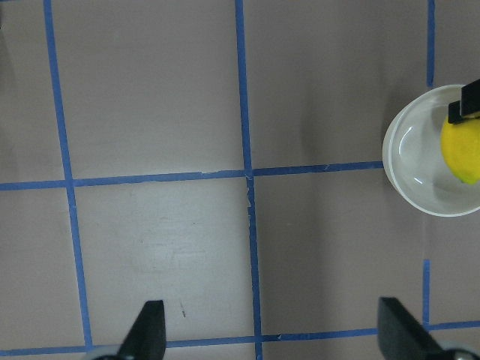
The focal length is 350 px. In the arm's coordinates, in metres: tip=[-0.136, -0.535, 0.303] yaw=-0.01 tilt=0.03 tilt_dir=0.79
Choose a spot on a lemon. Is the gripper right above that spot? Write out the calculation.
Lemon: at (459, 138)
Going straight down, the gripper lands at: (248, 203)
Offset right in the picture ≈ 0.221 m
Offset up in the picture ≈ 0.079 m
Picture right, in the arm's axes = (cos(yaw), sin(yaw)) = (cos(-0.01), sin(-0.01)) = (1.000, -0.010)
Picture up, in the arm's axes = (-sin(yaw), cos(yaw)) = (0.010, 1.000)
Move = offset right * picture right + offset up * picture up = 0.221 * (1.000, -0.010) + 0.079 * (0.010, 1.000) = (0.222, 0.077) m
New position = tip + move = (-0.136, -0.535) + (0.222, 0.077) = (0.086, -0.458) m
Distance to move = sqrt(0.222^2 + 0.077^2) = 0.235 m
Lined up (within 0.02 m)? 0.235 >= 0.02, so no
